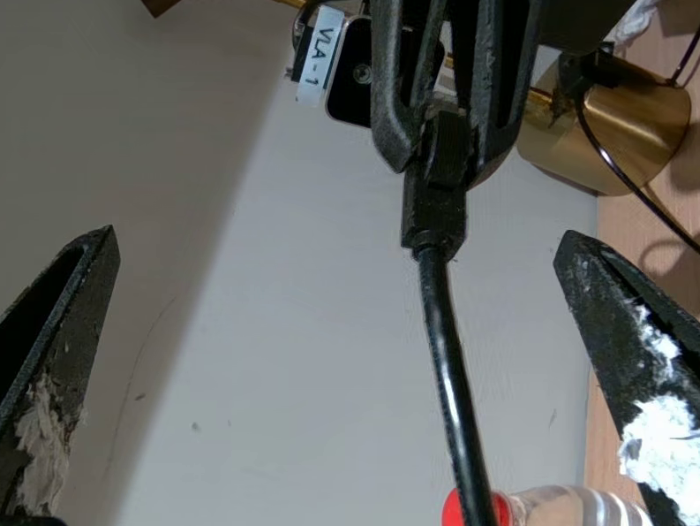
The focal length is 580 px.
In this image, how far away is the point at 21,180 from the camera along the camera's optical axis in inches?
18.29

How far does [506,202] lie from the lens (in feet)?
1.888

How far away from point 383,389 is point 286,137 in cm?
24.5

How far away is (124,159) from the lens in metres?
0.493

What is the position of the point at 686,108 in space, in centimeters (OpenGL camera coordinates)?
(30.8, 14.3, -57.4)

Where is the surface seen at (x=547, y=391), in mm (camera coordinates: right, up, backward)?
(164, -109, -508)

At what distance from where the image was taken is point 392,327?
0.492 meters

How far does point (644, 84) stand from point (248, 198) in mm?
378

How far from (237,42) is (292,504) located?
42.8cm

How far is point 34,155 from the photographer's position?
476 mm

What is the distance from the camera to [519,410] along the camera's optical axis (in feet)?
1.621

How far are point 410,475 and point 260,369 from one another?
5.50 inches

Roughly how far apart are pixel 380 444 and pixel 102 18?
470mm

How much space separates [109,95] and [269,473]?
0.360m

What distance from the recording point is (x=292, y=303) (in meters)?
0.476

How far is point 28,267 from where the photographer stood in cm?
43.9

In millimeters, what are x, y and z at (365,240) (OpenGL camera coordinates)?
(11, 20, -518)

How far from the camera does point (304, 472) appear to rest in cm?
42.6
